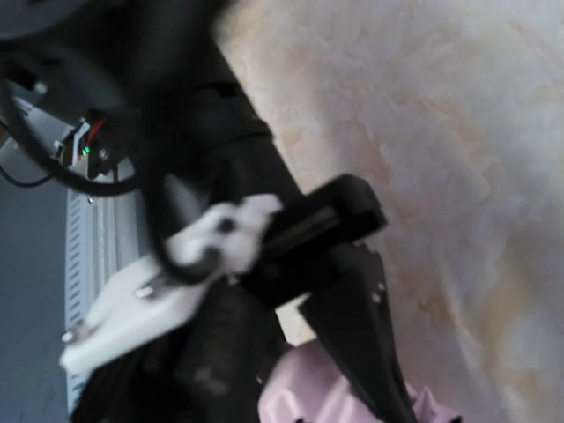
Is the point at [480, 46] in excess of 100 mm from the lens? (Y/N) Y
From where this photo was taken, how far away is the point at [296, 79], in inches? 12.7 in
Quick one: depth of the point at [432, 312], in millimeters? 206 mm
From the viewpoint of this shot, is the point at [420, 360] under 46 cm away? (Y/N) Y
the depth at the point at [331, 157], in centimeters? 27.7 cm
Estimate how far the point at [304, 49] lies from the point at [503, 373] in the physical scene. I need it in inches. 10.2 in
